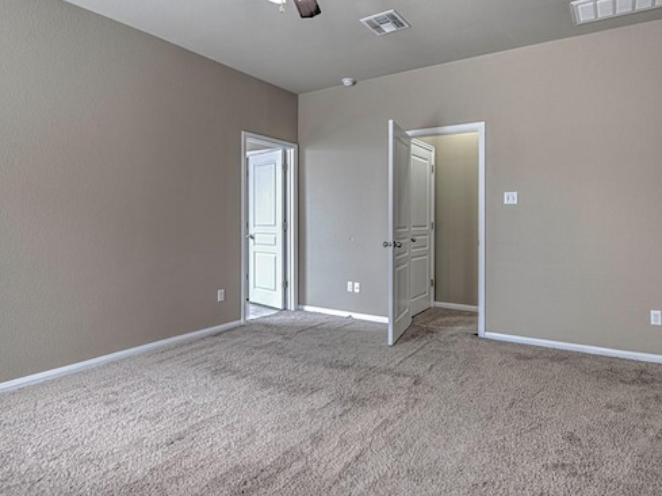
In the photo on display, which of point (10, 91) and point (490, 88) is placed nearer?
point (10, 91)

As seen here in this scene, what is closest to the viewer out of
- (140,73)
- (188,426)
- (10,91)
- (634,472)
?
(634,472)

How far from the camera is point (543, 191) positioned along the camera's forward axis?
11.8 feet

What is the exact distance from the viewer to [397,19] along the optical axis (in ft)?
10.4

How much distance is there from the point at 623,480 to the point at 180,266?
11.6 ft

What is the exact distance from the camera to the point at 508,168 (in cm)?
377

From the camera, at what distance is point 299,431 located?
88.9 inches

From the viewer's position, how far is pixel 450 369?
3107mm

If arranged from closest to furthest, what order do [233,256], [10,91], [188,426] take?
1. [188,426]
2. [10,91]
3. [233,256]

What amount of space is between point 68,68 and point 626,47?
4.32 m

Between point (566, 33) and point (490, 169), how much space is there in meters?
1.27

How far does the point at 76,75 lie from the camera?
3.16m

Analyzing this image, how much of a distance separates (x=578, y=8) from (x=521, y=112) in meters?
0.95

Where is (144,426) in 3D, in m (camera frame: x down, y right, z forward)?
(0.97, -1.01, 2.37)

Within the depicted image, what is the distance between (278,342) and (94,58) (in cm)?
276

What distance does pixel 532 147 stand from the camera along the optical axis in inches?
143

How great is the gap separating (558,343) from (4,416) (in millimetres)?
4009

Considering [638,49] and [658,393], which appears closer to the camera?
[658,393]

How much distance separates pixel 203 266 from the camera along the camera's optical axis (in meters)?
4.18

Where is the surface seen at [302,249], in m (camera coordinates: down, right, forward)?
(0.01, -0.35, 5.29)

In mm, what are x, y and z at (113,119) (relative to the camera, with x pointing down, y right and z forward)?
(-1031, -1730, 3389)

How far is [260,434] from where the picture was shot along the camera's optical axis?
224 cm

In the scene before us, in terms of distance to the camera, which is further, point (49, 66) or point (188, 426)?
point (49, 66)
